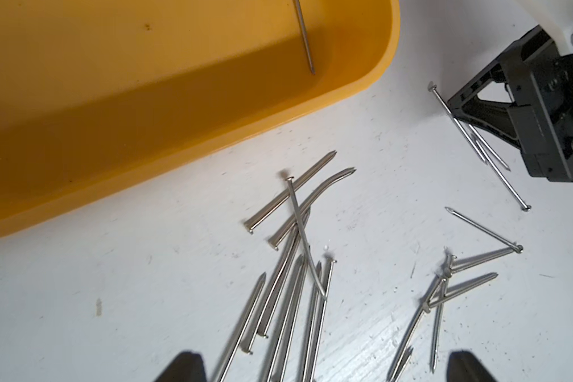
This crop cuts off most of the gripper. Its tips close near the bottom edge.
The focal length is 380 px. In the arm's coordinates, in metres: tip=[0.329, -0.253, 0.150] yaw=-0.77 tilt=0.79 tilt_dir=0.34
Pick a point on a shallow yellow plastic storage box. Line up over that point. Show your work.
Shallow yellow plastic storage box: pixel (46, 26)
Going straight down, the gripper lands at: (232, 297)
Error right in the image ≈ -0.104 m
Error up in the image ≈ 0.132 m
Image right, in the arm's axes = (cos(yaw), sin(yaw)) = (cos(-0.77), sin(-0.77)) = (0.718, -0.696)
Image up, in the arm's axes = (-sin(yaw), cos(yaw)) = (0.696, 0.718)
Move = error right × image right + error up × image up = -0.104 × (0.718, -0.696) + 0.132 × (0.696, 0.718) = (0.017, 0.167) m
New position = tip + move = (0.329, -0.253) + (0.017, 0.167) = (0.346, -0.086) m
Distance to move = √(0.017² + 0.167²) = 0.168 m
Already lined up (within 0.02 m)? 0.168 ≥ 0.02, so no
